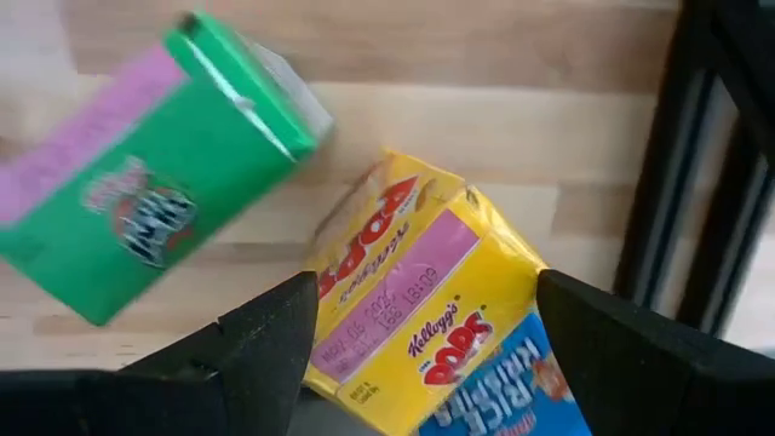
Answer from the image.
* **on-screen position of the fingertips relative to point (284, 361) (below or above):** Above
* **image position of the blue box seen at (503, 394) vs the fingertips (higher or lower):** Lower
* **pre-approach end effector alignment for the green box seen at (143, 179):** Left 6.5 centimetres, then up 3.4 centimetres
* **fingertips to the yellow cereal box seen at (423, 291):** 0.3 centimetres
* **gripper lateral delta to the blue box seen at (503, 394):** Right 3.5 centimetres
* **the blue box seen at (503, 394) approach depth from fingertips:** 3.1 centimetres
